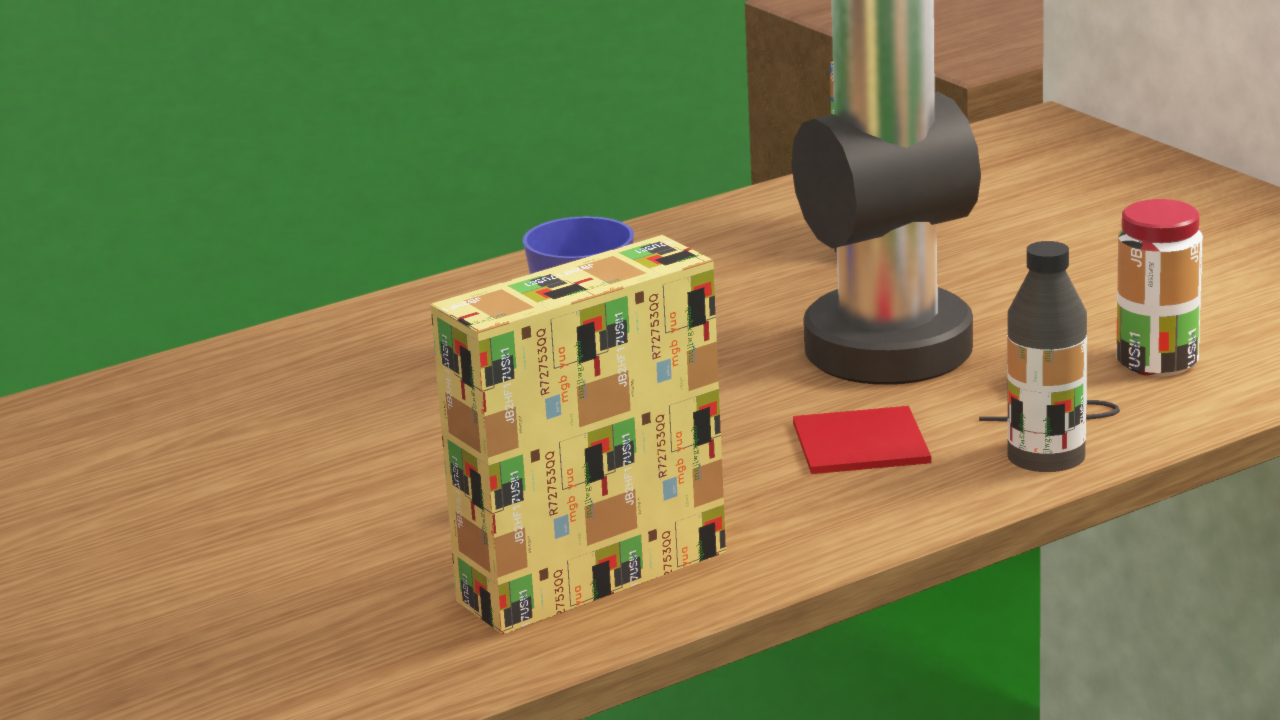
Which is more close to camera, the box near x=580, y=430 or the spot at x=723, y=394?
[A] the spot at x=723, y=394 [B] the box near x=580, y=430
B
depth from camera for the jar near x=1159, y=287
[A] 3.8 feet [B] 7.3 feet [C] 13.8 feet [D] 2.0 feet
B
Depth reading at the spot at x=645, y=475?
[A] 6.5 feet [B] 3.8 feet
A
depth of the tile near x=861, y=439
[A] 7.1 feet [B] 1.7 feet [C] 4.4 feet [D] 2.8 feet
A
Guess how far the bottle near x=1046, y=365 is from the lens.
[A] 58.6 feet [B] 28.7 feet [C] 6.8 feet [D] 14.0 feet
C
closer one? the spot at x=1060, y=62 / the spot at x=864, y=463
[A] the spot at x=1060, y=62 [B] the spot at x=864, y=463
B
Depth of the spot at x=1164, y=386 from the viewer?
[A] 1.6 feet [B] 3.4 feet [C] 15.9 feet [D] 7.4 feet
D
